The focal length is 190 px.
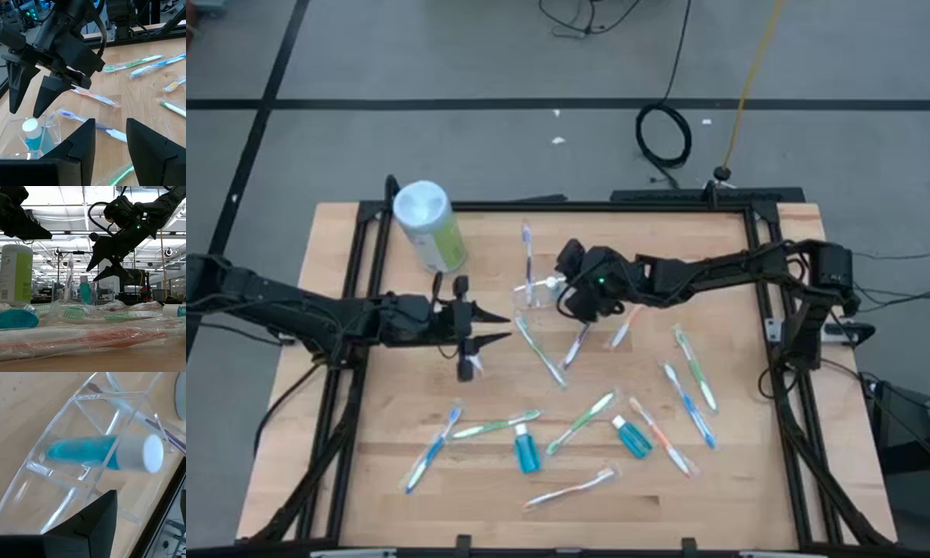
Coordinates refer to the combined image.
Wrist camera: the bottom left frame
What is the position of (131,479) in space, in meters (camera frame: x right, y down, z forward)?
(0.053, 0.020, 0.257)

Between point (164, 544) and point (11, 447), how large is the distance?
113.09 inches

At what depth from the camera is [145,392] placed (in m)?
0.232

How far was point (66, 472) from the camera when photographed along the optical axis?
0.184m

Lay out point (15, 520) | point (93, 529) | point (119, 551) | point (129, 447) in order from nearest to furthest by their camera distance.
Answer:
point (93, 529) < point (129, 447) < point (15, 520) < point (119, 551)

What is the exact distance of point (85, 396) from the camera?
0.593 ft

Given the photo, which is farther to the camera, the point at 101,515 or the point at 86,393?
the point at 86,393

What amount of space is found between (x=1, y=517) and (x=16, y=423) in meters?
0.070

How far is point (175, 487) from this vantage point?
34.1 cm

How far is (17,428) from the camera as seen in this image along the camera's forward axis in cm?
14.8

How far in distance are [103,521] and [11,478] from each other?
3.99 inches

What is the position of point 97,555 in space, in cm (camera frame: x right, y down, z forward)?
(0.2, 3.3, 6.9)

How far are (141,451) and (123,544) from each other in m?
0.217

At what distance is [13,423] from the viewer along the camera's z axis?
5.76 inches

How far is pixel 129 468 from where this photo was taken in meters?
0.109

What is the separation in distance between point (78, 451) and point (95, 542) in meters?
0.079

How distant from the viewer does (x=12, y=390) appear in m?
0.142

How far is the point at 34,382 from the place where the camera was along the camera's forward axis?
14.9 centimetres

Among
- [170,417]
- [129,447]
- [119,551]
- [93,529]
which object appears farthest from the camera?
[170,417]

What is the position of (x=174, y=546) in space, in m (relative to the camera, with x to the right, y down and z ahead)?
(1.301, 1.316, 2.817)

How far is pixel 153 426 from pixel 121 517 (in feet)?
0.488

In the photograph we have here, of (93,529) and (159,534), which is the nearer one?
(93,529)

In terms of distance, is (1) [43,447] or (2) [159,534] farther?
(2) [159,534]
